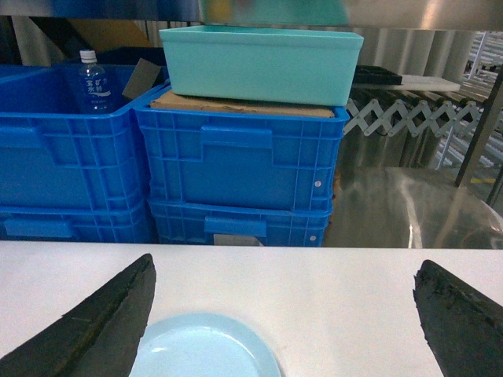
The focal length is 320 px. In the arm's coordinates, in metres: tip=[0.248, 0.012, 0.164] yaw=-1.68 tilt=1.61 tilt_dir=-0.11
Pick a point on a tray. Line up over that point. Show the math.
Tray: at (205, 349)
Going straight down, the gripper lands: below the image
Offset right in the image ≈ -0.064 m
Offset up in the image ≈ 0.153 m
Image right, in the arm's axes = (cos(yaw), sin(yaw)) = (cos(-1.68), sin(-1.68)) = (-0.109, -0.994)
Image up, in the arm's axes = (-sin(yaw), cos(yaw)) = (0.994, -0.109)
Move = offset right × image right + offset up × image up = -0.064 × (-0.109, -0.994) + 0.153 × (0.994, -0.109) = (0.159, 0.047) m
New position = tip + move = (0.248, 0.012) + (0.159, 0.047) = (0.407, 0.059) m
Distance to move = √(0.159² + 0.047²) = 0.166 m
Lined up before moving (within 0.02 m)? 0.166 ≥ 0.02, so no
